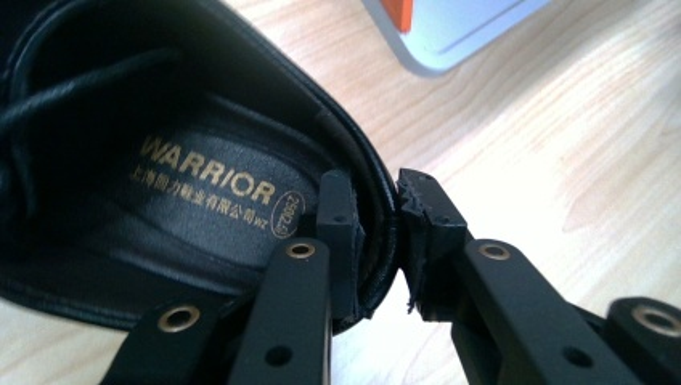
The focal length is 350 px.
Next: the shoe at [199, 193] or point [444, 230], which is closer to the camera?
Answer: Point [444, 230]
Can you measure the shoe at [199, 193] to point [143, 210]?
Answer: 2.4 cm
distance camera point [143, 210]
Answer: 15.0 cm
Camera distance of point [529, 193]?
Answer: 22.8 cm
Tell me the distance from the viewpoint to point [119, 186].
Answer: 14.7 cm
